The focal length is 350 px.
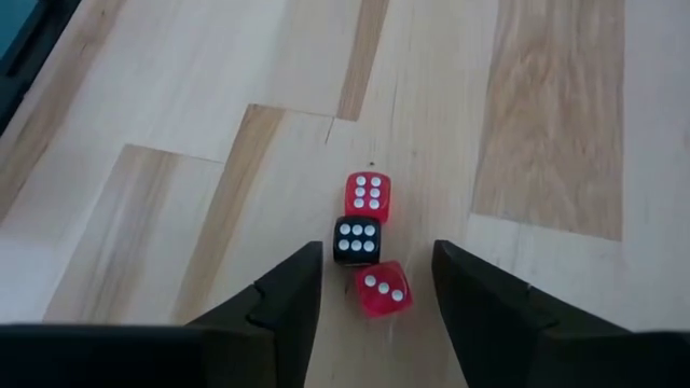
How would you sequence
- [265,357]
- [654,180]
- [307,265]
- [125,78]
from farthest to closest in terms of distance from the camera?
[125,78], [654,180], [307,265], [265,357]

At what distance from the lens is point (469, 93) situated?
5.04 inches

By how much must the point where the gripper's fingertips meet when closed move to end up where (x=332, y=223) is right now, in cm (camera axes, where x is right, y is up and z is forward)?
(-1.6, 0.9, 1.0)

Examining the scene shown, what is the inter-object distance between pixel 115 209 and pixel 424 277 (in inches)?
4.41

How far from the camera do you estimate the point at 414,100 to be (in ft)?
0.424

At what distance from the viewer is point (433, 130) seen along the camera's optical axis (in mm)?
125

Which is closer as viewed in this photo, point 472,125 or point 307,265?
point 307,265

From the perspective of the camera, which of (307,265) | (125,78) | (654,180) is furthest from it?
(125,78)

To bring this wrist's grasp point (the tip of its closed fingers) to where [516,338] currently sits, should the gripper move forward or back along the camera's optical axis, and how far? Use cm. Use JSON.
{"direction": "back", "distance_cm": 4.6}

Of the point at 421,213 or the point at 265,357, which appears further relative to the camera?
the point at 421,213

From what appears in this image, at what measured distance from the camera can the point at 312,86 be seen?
0.444 ft

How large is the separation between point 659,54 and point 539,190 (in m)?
0.069

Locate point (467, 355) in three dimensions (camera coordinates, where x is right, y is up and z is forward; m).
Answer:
(0.028, -0.038, 0.083)

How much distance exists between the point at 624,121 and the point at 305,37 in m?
0.120

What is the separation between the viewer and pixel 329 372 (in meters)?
0.106

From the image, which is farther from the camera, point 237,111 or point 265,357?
point 237,111

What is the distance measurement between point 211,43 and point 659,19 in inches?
6.77

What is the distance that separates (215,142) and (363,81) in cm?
6.1

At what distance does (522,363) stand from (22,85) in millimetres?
203

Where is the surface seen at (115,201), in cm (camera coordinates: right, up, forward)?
(-8.6, -0.2, 12.9)

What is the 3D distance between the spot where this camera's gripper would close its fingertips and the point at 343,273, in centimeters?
1.4

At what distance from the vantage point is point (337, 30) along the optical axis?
14.2cm

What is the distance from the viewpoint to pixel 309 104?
5.24 inches

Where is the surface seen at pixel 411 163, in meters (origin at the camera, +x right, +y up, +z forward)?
(0.022, 0.012, 0.122)

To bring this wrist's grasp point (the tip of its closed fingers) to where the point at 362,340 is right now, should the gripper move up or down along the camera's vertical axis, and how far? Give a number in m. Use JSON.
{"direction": "down", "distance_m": 0.025}

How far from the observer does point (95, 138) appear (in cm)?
13.8

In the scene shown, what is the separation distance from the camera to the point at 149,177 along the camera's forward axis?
13.1 centimetres
